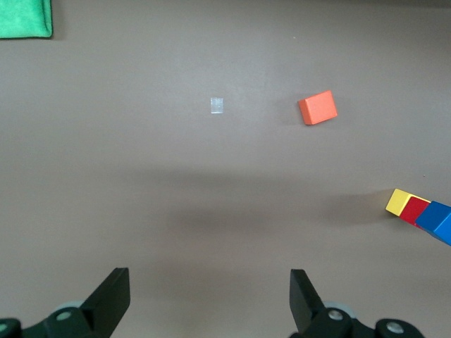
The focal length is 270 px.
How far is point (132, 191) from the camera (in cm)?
56.6
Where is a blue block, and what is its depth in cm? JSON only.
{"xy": [434, 220], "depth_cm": 44.2}
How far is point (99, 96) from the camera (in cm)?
53.0
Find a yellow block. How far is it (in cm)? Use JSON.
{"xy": [399, 197], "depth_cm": 54.7}
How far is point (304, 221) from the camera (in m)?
0.58
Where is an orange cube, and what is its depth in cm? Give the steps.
Location: (318, 108)
Opposite edges: (302, 113), (334, 103)
Size in the image = sqrt((334 - 302)^2 + (113 - 103)^2) = 34 px
Real size ≈ 5.9 cm
Distance from the camera = focal length * real size / size in the image = 270 * 5.9 / 34 = 46.9 cm
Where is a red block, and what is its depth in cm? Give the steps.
Location: (416, 205)
Opposite edges: (409, 222), (418, 199)
Size in the image = sqrt((418 - 409)^2 + (222 - 199)^2) = 25 px
Real size ≈ 4.7 cm
Distance from the camera = focal length * real size / size in the image = 270 * 4.7 / 25 = 50.8 cm
